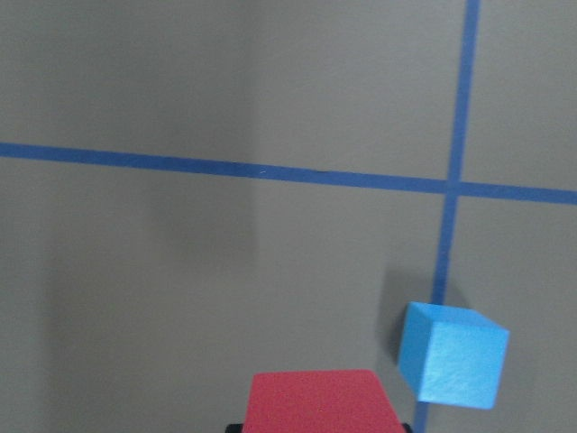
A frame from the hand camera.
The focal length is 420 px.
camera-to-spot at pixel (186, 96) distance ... 11.6 inches
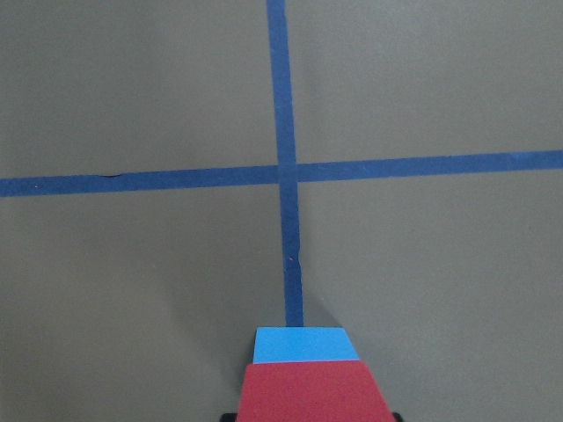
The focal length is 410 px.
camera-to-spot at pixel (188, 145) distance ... 8.7 inches
